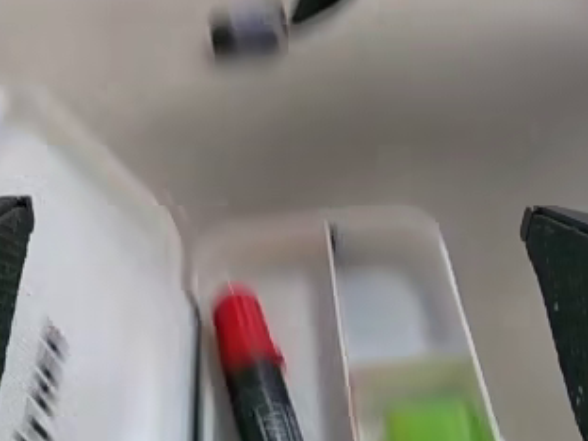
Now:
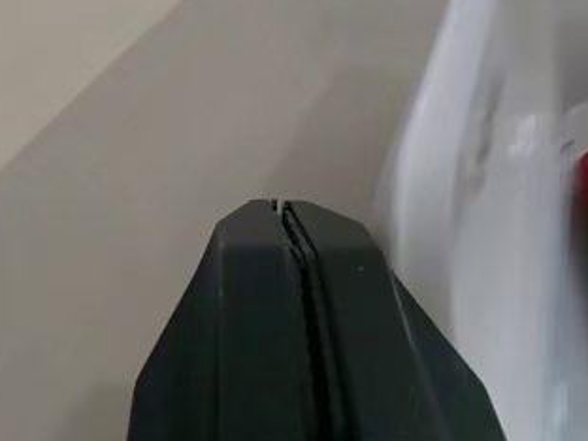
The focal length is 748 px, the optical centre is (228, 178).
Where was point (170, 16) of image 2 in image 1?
out of view
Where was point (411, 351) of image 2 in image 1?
on the gripper
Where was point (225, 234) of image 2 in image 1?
on the gripper
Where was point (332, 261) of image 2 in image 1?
on the gripper
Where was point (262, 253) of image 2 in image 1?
on the gripper
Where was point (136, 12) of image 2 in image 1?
out of view
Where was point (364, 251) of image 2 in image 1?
on the gripper
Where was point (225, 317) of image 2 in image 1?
on the gripper
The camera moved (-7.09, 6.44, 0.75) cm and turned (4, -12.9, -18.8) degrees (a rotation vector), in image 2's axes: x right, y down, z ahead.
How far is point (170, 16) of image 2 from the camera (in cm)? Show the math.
Same point in image 1: out of view, so can't triangulate
Estimated depth ≈ 37.0 cm
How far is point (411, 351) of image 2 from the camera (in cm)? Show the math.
Same point in image 1: it moves with the camera, so can't triangulate
Estimated depth ≈ 6.5 cm
